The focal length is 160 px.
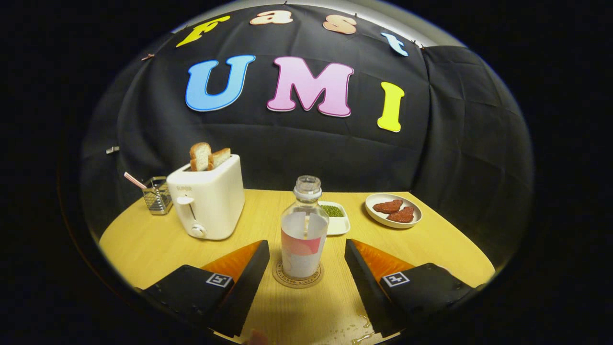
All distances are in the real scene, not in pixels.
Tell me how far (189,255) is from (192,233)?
65 mm

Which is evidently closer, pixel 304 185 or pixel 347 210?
pixel 304 185

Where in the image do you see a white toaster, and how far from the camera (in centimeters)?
(207, 201), 24.2 centimeters

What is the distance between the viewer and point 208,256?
0.215 metres

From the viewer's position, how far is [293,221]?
15.7 cm

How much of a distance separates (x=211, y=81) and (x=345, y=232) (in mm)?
771

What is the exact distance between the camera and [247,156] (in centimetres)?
58.0

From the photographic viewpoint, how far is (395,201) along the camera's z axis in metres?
0.485

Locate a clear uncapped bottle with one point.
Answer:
(304, 229)

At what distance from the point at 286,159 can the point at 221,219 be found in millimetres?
404

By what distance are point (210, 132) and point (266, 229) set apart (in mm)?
481

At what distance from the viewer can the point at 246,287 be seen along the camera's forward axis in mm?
71

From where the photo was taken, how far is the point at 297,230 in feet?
0.511

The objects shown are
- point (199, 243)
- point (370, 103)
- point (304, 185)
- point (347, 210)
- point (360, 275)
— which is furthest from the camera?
point (370, 103)

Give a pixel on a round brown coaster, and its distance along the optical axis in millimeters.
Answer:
(297, 277), 200 millimeters

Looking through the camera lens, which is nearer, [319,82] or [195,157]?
[195,157]

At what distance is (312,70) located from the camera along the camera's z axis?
0.504 metres

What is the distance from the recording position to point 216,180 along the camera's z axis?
258 millimetres

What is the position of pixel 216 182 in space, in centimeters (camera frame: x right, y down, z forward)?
(-17.4, 0.8, 25.6)

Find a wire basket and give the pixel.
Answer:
(156, 194)

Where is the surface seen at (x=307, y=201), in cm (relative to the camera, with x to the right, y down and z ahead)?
(-0.2, 2.7, 15.6)

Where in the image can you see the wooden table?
(143, 244)
